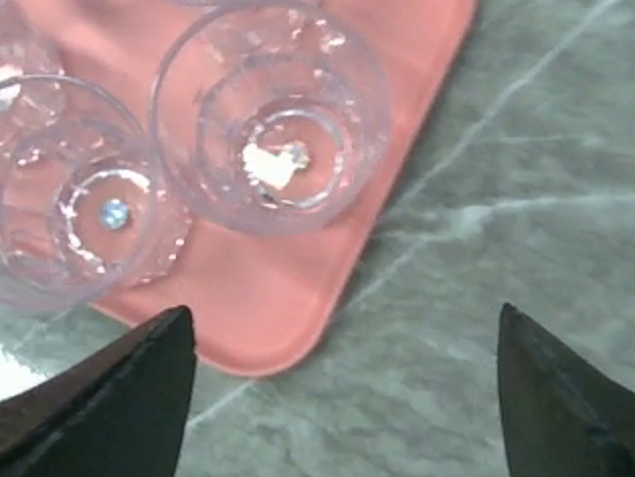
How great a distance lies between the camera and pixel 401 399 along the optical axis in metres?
0.356

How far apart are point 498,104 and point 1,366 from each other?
25.8cm

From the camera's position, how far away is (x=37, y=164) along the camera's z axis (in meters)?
0.376

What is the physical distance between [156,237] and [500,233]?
6.17 inches

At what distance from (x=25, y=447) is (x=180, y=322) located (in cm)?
6.0

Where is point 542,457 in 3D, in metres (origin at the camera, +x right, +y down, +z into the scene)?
(0.030, 0.029, 0.105)

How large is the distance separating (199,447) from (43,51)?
0.649 feet

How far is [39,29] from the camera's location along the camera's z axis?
382 millimetres

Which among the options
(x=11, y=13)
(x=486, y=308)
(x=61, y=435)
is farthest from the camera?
(x=11, y=13)

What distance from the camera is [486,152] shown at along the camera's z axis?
0.362 metres

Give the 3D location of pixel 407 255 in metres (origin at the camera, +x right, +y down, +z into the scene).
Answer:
(0.041, 0.008, 0.361)

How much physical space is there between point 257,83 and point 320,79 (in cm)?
2.9

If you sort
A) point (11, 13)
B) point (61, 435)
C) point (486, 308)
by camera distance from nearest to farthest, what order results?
point (61, 435) < point (486, 308) < point (11, 13)

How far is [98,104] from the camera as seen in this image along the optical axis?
376 mm

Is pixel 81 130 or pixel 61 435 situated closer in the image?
pixel 61 435

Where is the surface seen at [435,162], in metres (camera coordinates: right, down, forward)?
(0.055, -0.035, 0.364)

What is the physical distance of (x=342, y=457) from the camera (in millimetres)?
357

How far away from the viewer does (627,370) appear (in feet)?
1.146

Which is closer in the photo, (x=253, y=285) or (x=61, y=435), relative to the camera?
(x=61, y=435)

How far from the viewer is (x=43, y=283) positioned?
0.371 meters

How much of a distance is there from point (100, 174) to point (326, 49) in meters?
0.119

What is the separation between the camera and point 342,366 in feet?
1.180
